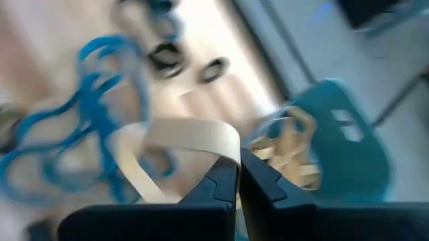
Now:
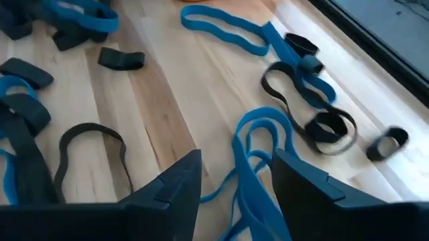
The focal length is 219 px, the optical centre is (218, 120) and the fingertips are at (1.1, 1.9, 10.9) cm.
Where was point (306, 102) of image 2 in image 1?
[154, 29]
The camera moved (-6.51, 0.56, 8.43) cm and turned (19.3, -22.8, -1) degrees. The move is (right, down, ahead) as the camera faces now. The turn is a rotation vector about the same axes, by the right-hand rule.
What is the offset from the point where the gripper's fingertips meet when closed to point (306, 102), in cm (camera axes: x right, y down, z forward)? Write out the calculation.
In image 1: (154, 29)
Lens distortion: small
Without the rotation = (154, 29) rotated by (-19.3, 22.8, 1) degrees = (246, 110)
Disparity in x = 246 - 306 = -60 px
Pixels from centre = 246 - 218 = 28 px
Depth = (focal length * move right - pixels from centre * move ahead) / disparity = (219 * (-6.51) - 28 * 8.43) / (-60) = (-1425.69 - 236.04) / (-60) = -1661.73 / (-60) = 27.7 cm
Right of the camera ~ 11.3 cm
Down from the camera ~ -2.4 cm
Offset = (right, down, depth) - fingertips = (11.3, -2.4, 27.7) - (1.1, 1.9, 10.9) = (10.2, -4.3, 16.8) cm
Between the fingers? no
